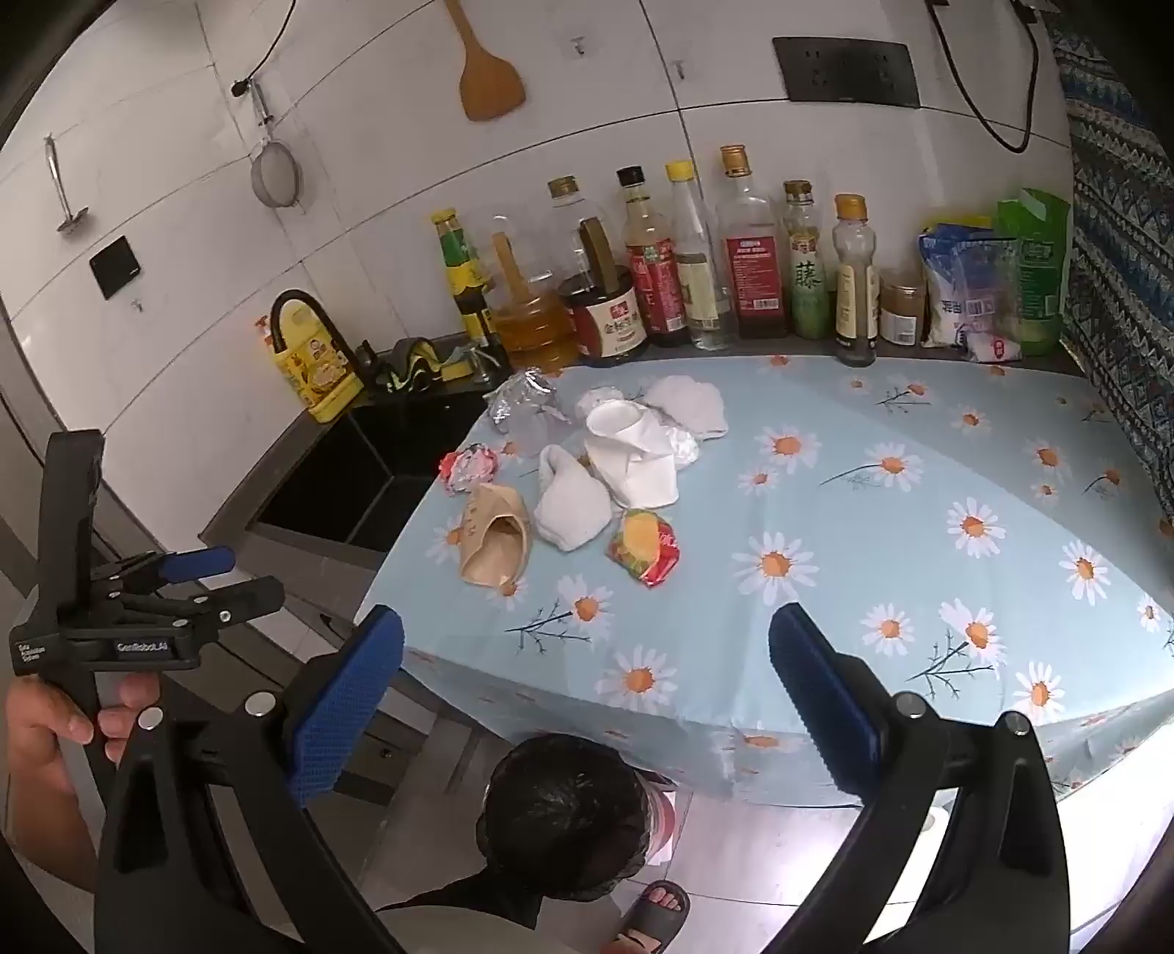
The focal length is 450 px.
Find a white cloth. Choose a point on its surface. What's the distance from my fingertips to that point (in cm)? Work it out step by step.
Where the fingertips would meet: pixel (584, 613), depth ≈ 12.9 cm
White cloth: pixel (572, 511), depth ≈ 36.9 cm
Ahead = object depth - fingertip depth = 36.9 - 12.9 = 24.0 cm
Right of the fingertips ≈ -0.7 cm
Down from the fingertips ≈ -1.8 cm
Total distance = √(ahead² + right² + down²) = √(24.0² + (-0.7)² + (-1.8)²) = 24.1 cm
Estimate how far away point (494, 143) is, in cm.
47.7
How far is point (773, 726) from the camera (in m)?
0.24
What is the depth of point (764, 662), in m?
0.27
